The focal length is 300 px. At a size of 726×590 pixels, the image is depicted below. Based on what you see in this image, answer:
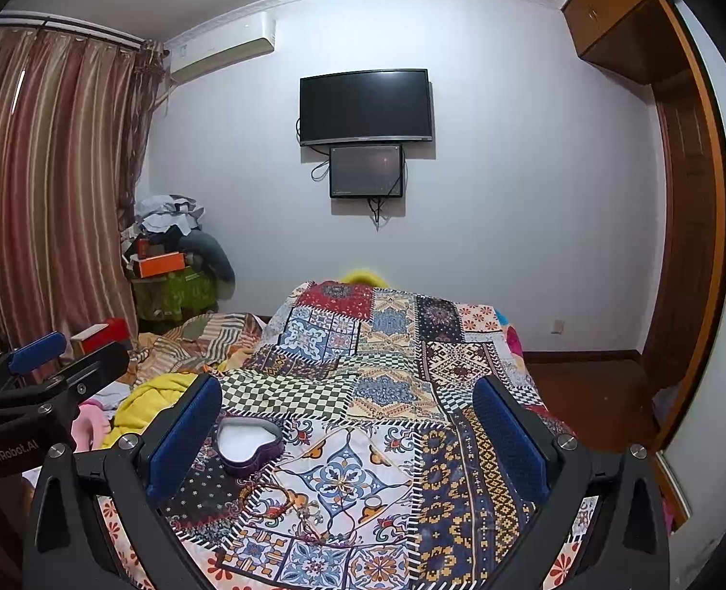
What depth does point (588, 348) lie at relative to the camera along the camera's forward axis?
1.606 m

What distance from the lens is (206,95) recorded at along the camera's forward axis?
1527 millimetres

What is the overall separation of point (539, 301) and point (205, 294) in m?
2.092

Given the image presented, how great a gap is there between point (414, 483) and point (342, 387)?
236 millimetres

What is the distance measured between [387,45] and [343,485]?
6.448ft

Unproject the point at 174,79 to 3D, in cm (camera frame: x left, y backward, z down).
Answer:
(138.6, -147.0, -164.2)

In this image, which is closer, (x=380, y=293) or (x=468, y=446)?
(x=468, y=446)

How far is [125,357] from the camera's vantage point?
11.5 cm

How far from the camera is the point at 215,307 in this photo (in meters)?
1.927

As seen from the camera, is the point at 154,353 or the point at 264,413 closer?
the point at 264,413

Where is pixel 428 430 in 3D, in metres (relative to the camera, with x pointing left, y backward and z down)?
(-0.101, -0.409, 0.202)

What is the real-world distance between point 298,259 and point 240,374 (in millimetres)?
1282

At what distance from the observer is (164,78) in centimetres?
149.6

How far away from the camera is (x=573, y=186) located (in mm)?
1346

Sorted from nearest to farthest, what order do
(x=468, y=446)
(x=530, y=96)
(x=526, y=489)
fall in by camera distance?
1. (x=526, y=489)
2. (x=468, y=446)
3. (x=530, y=96)

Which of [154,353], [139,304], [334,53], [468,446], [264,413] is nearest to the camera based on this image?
[468,446]

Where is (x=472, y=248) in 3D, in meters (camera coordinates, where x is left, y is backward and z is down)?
(-0.612, -1.574, -0.256)

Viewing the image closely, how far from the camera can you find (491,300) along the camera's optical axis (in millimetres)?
1642

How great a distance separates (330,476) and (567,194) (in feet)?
5.919

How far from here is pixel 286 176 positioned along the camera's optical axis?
5.321 ft

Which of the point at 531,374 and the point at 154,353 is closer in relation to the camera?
the point at 154,353

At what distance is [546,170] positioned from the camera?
135.7 cm

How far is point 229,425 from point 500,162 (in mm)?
1675
